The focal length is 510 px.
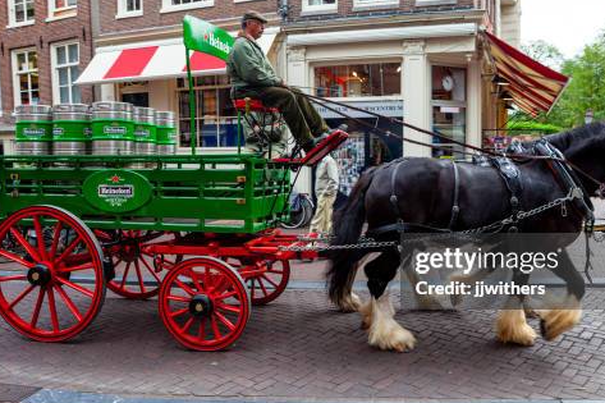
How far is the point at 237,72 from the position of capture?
445cm

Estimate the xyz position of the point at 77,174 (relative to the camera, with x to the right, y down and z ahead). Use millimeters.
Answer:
(-2029, -247, 4695)

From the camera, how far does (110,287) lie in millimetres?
5959

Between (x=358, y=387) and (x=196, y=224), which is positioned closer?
(x=358, y=387)

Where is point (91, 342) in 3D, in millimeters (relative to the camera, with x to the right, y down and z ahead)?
(-1891, 1262, 4716)

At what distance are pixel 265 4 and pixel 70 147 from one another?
30.6 feet

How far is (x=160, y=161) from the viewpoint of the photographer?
4404 mm

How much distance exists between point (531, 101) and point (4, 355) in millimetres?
15496

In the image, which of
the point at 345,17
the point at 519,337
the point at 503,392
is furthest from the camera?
the point at 345,17

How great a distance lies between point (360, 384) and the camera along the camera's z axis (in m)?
3.70

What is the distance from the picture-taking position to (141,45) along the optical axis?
1430 cm

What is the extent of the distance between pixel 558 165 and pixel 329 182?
192 inches

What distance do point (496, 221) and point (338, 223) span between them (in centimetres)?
133

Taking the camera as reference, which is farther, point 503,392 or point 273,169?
point 273,169

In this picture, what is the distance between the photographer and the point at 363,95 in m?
12.4

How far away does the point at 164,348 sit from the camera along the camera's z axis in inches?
177

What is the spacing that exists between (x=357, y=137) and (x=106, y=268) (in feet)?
27.8

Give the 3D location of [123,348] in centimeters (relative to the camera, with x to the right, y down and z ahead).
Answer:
(-155, 127, 453)

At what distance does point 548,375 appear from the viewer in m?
3.75

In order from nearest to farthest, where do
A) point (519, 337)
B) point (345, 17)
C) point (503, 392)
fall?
point (503, 392) → point (519, 337) → point (345, 17)

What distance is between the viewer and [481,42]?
11.2 meters

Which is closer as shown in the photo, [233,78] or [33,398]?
[33,398]

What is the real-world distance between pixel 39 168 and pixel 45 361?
5.63 ft
